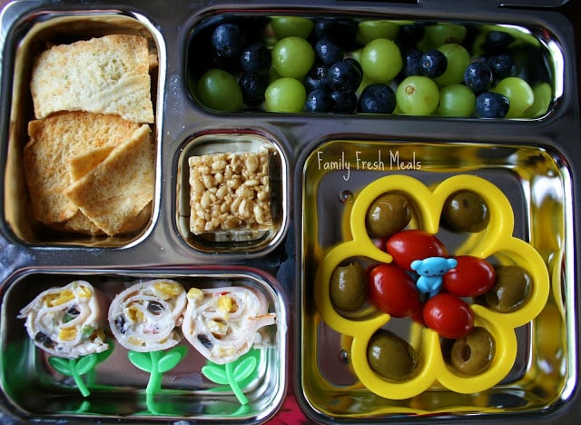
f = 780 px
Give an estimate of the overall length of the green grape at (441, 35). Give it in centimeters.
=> approximately 2 cm
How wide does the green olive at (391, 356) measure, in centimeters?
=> approximately 2 cm
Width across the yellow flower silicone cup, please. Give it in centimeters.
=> approximately 9 cm
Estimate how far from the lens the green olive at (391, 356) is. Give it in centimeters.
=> approximately 30 cm
